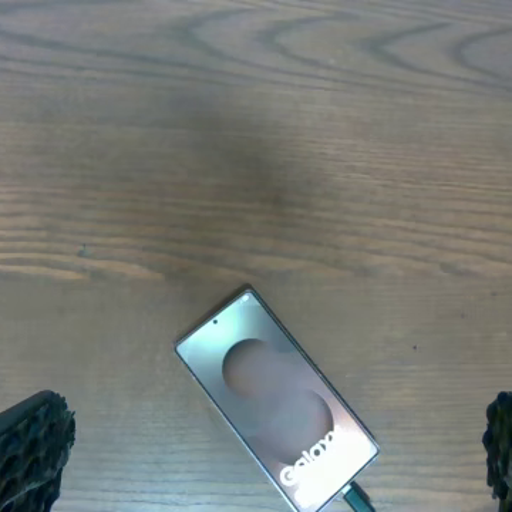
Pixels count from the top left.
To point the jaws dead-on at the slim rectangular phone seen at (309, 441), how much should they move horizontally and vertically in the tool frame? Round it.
right by 2 cm, then down by 21 cm
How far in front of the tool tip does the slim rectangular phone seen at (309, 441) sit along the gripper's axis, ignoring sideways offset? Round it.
~18 cm
